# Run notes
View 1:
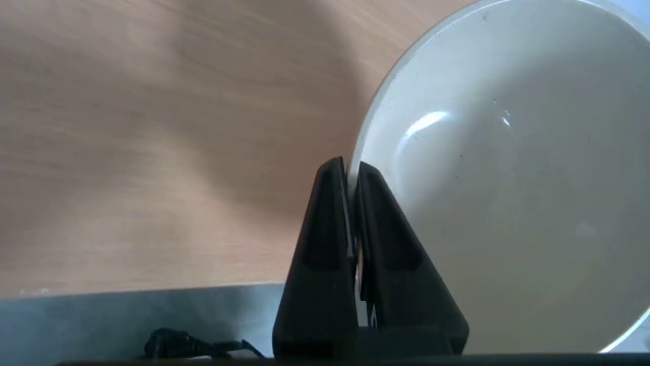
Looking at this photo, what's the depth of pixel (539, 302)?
0.161 m
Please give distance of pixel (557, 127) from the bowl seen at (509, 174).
0.033 m
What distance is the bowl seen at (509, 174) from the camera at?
0.181 m
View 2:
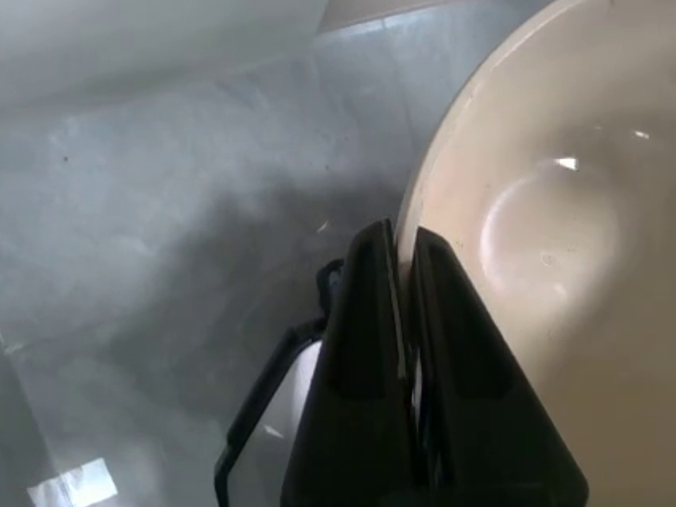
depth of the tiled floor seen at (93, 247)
0.627 m
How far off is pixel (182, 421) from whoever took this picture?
0.695 m
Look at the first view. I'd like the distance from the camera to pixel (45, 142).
0.114 m
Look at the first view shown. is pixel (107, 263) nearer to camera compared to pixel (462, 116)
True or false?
True
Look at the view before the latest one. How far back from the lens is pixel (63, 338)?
0.700 m
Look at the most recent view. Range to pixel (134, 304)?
0.648 m
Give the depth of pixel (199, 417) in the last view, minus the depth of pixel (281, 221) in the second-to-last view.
0.531 m
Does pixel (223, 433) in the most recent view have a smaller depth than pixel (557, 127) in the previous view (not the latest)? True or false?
False
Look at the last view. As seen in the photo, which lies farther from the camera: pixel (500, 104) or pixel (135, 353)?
Pixel (135, 353)
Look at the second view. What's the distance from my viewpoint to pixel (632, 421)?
0.158 m
